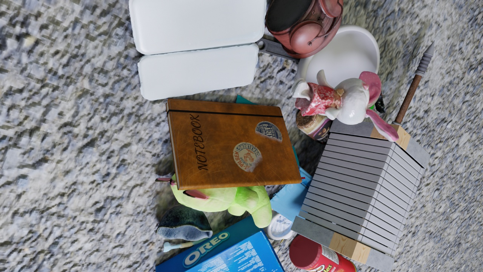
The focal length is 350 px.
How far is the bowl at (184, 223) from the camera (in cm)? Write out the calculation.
Edge pixels: (157, 226), (212, 231)
Physical size ≈ 10.7 cm
Size in the image = √((212 - 157)² + (231 - 226)²) = 55 px
Distance from the camera = focal length × physical size / size in the image = 350 × 10.7 / 55 = 68.1 cm
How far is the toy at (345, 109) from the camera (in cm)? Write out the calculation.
Edge pixels: (294, 105), (398, 136)
Physical size ≈ 19.1 cm
Size in the image = √((398 - 294)² + (136 - 105)²) = 109 px
Distance from the camera = focal length × physical size / size in the image = 350 × 19.1 / 109 = 61.3 cm
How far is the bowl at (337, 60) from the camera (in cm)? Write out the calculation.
Edge pixels: (296, 72), (378, 45)
Physical size ≈ 16.8 cm
Size in the image = √((378 - 296)² + (72 - 45)²) = 86 px
Distance from the camera = focal length × physical size / size in the image = 350 × 16.8 / 86 = 68.4 cm
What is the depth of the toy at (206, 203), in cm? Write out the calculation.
Edge pixels: (156, 181), (268, 196)
Physical size ≈ 21.1 cm
Size in the image = √((268 - 156)² + (196 - 181)²) = 113 px
Distance from the camera = focal length × physical size / size in the image = 350 × 21.1 / 113 = 65.4 cm
